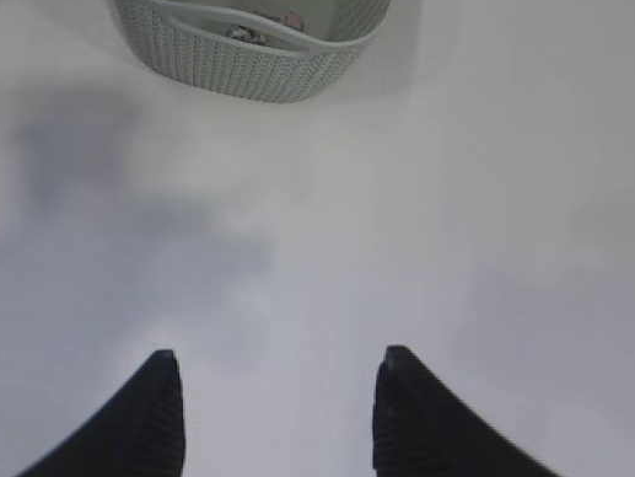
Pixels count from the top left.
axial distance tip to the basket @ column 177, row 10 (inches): 8.0
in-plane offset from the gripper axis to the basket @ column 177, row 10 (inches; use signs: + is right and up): -1.7, 2.1
